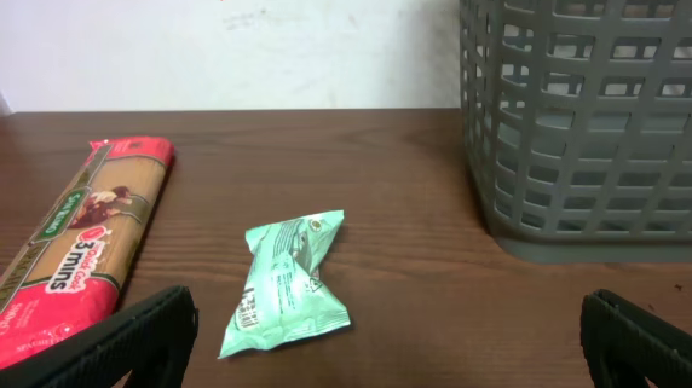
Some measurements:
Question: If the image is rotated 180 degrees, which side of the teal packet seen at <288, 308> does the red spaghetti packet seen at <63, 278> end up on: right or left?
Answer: right

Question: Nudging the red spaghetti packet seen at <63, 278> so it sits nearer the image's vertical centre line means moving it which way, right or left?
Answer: right

